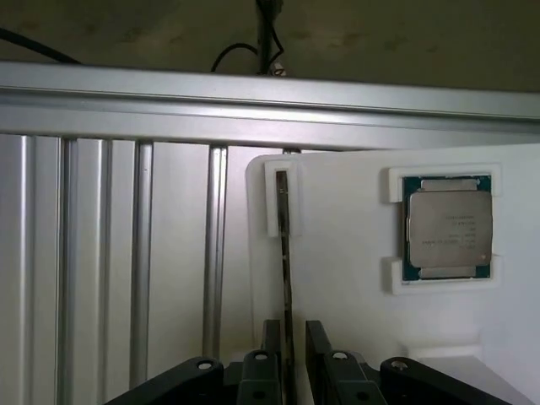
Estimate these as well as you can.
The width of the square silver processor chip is 0.04 meters.
